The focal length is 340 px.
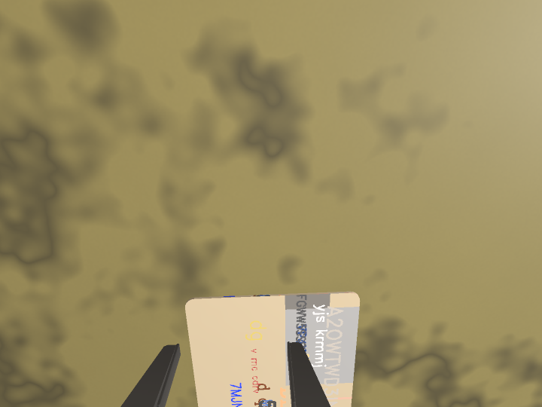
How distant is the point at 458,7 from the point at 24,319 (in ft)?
0.480

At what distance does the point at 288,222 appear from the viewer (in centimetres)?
9.5

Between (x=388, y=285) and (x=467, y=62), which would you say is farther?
(x=388, y=285)

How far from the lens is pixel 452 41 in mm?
80

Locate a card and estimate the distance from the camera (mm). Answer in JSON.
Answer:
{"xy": [257, 346], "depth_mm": 109}

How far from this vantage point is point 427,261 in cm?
10.1

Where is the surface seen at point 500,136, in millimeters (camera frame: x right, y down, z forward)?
(61, -18, 89)

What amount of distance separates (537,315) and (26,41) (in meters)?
0.164

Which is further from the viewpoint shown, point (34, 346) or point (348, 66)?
point (34, 346)

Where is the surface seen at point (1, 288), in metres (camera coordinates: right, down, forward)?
(-0.080, 0.025, 0.099)

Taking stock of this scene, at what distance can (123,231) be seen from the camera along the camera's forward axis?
0.094 m

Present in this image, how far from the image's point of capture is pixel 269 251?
0.098 meters

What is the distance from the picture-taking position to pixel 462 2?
77 millimetres

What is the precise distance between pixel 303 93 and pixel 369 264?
0.176ft

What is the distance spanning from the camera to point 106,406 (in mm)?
117

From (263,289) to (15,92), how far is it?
8.2 centimetres

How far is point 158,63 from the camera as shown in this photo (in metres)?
0.080
